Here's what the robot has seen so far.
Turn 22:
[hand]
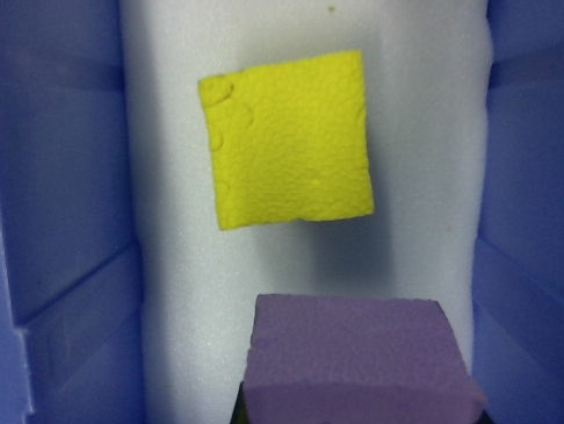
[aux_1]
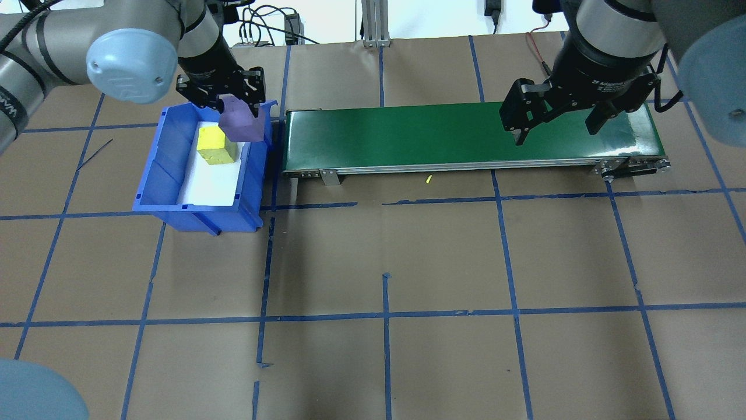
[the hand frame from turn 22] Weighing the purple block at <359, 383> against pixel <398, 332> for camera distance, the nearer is the purple block at <359, 383>.
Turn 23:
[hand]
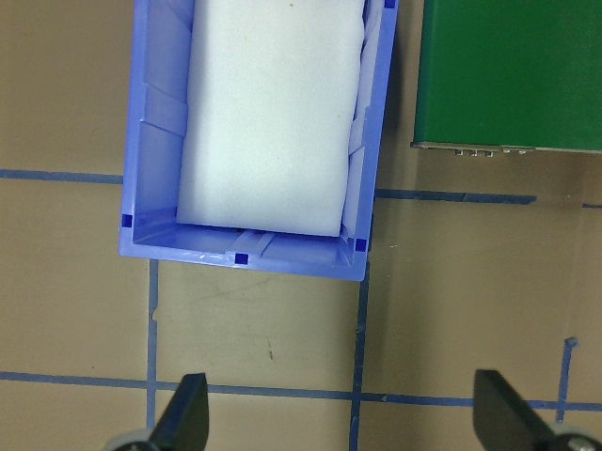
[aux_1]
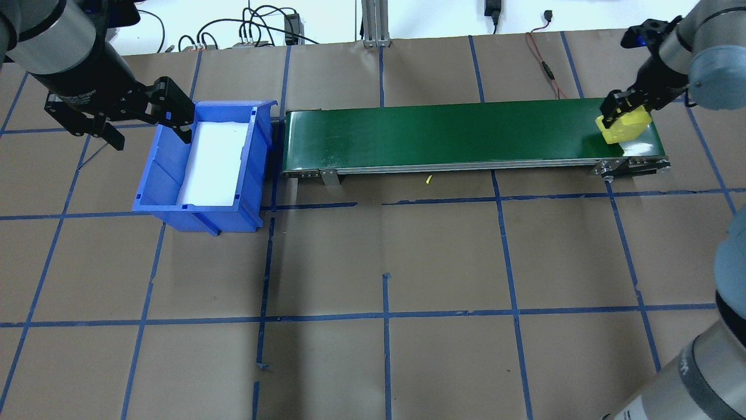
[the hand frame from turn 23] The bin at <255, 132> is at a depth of 0.450 m.
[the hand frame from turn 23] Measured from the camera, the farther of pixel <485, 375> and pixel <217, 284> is pixel <217, 284>.
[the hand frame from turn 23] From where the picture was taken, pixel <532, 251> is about 0.489 m away.
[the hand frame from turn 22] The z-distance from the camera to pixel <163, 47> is 0.236 m.
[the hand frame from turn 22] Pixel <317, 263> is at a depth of 0.256 m.
